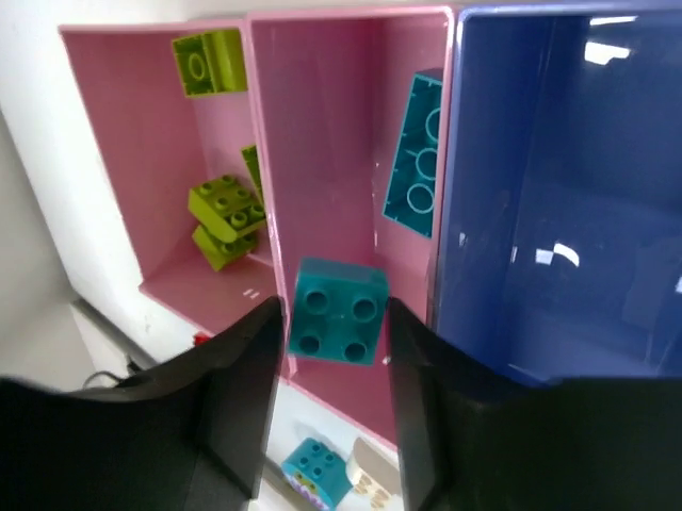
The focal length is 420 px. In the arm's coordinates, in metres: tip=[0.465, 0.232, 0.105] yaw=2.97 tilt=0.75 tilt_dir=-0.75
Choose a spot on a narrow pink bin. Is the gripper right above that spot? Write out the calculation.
Narrow pink bin: at (330, 71)
Spot straight below the gripper: (333, 306)
Error right in the picture ≈ -0.039 m
Error up in the picture ≈ 0.072 m
Picture right, in the arm's axes = (cos(yaw), sin(yaw)) = (cos(2.97), sin(2.97)) = (-0.985, 0.171)
Picture up, in the arm's axes = (-sin(yaw), cos(yaw)) = (-0.171, -0.985)
Move = error right × picture right + error up × picture up = -0.039 × (-0.985, 0.171) + 0.072 × (-0.171, -0.985) = (0.026, -0.078) m
Goal = tip + move = (0.465, 0.232) + (0.026, -0.078) = (0.491, 0.154) m
Length of the move = √(0.026² + (-0.078)²) = 0.082 m
Lined up (within 0.02 m)? 0.082 ≥ 0.02, so no
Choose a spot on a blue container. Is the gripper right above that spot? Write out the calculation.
Blue container: at (559, 279)
Spot straight below the gripper: (333, 306)
Error right in the picture ≈ 0.057 m
Error up in the picture ≈ -0.006 m, ignoring height (the point only appears above the landing spot because of the viewpoint)
Picture right, in the arm's axes = (cos(yaw), sin(yaw)) = (cos(2.97), sin(2.97)) = (-0.985, 0.171)
Picture up, in the arm's axes = (-sin(yaw), cos(yaw)) = (-0.171, -0.985)
Move = error right × picture right + error up × picture up = 0.057 × (-0.985, 0.171) + (-0.006) × (-0.171, -0.985) = (-0.055, 0.016) m
Goal = tip + move = (0.465, 0.232) + (-0.055, 0.016) = (0.410, 0.248) m
Length of the move = √((-0.055)² + 0.016²) = 0.057 m
Lined up (within 0.02 m)? 0.057 ≥ 0.02, so no
